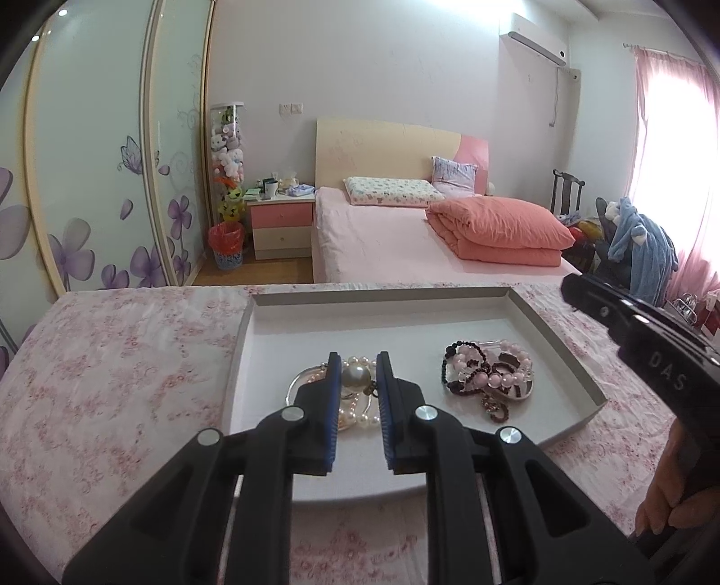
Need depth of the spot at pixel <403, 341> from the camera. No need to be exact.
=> 28 centimetres
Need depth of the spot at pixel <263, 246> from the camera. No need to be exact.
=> 189 centimetres
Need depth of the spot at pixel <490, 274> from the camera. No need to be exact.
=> 109 centimetres
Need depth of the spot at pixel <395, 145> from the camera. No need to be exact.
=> 192 centimetres
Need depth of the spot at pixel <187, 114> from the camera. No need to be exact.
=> 129 centimetres
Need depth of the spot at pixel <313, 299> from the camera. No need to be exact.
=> 29 centimetres
